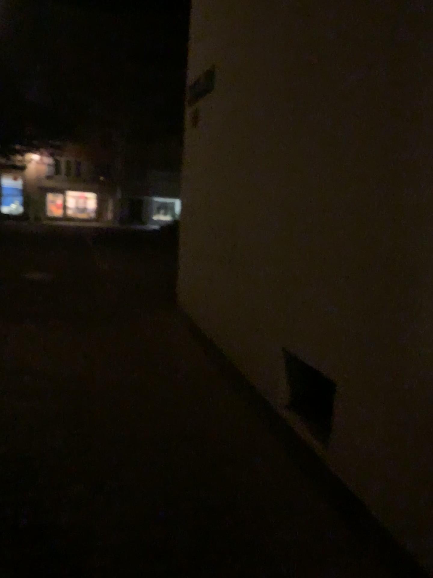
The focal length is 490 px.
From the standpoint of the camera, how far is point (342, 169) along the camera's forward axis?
7.84 feet

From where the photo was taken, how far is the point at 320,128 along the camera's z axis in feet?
8.55

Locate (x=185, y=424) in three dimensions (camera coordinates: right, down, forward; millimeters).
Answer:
(-198, 913, 3143)

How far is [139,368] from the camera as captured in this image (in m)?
4.08

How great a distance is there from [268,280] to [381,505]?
5.16 feet

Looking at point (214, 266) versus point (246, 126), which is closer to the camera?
point (246, 126)

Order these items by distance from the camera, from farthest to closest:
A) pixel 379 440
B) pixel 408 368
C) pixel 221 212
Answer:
pixel 221 212, pixel 379 440, pixel 408 368

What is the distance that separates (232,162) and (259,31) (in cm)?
97

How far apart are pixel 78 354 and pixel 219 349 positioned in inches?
49.1

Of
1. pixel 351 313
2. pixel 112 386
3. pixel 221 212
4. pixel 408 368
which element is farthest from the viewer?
pixel 221 212

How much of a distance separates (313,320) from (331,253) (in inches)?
15.8

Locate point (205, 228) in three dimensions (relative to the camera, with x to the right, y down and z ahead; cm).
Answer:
(-10, -54, 479)

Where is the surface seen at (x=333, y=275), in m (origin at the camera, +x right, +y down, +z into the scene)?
(0.60, -0.04, 2.46)

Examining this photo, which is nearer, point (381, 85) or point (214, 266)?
point (381, 85)

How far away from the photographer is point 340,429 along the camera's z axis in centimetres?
237

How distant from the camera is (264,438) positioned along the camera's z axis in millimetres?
3002

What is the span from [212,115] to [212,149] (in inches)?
12.7

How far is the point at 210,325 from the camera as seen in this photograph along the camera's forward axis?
4574mm

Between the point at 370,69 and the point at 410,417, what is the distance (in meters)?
1.50

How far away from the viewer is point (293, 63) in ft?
9.59

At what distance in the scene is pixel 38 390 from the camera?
3.57 m

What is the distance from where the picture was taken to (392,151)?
202 cm

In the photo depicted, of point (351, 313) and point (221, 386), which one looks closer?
point (351, 313)
